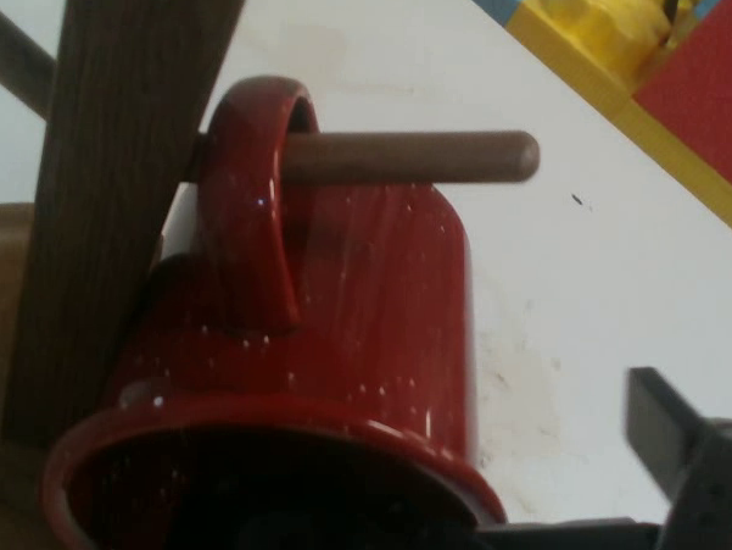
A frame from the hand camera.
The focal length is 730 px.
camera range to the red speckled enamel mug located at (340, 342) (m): 0.141
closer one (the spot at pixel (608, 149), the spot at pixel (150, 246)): spot at pixel (150, 246)
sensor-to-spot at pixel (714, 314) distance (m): 0.432
